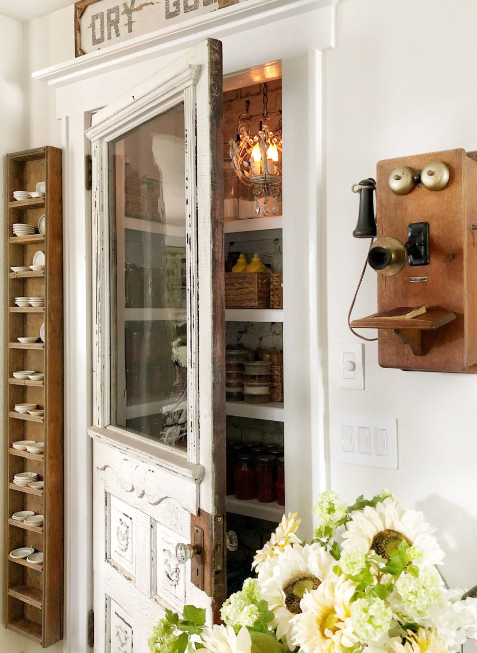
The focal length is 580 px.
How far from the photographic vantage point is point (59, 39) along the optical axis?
2.24 meters

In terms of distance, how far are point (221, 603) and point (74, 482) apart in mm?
905

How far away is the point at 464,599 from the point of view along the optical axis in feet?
3.79

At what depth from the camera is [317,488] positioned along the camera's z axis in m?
1.53

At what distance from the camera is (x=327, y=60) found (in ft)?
5.04

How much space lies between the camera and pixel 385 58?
1442 millimetres

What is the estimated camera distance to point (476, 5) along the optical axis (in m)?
1.32

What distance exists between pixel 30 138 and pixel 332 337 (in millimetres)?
1555

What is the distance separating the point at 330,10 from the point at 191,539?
1.38 m

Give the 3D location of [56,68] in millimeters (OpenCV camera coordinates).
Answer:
(-628, -891, 2040)

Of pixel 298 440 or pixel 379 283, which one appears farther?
pixel 298 440

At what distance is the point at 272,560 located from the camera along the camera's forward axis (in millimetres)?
1138

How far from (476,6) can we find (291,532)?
1238 mm

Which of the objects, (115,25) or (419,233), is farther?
(115,25)

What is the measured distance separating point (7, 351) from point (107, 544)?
2.78 feet

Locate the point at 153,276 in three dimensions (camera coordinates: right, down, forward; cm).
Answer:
(-25, -15, 172)

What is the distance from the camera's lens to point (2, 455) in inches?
89.2

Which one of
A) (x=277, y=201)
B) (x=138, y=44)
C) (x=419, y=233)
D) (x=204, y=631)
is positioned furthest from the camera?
(x=277, y=201)

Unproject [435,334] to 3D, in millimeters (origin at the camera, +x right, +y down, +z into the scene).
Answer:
(423, 17, 1247)

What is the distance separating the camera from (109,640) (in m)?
1.91

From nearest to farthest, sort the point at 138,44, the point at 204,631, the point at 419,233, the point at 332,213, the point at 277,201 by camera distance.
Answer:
the point at 204,631
the point at 419,233
the point at 332,213
the point at 138,44
the point at 277,201

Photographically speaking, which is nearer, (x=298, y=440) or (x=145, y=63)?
(x=298, y=440)

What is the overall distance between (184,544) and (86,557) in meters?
0.81
